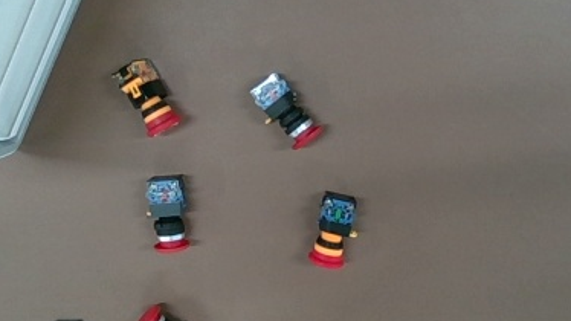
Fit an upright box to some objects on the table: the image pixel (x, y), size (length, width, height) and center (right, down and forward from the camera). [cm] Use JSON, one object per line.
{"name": "small toy figure", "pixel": [139, 80], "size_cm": [7.7, 3.7, 3.2], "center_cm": [-13.9, -6.5, 60.7]}
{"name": "small toy figure", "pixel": [274, 95], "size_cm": [7.9, 3.7, 2.7], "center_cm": [0.0, -5.0, 60.9]}

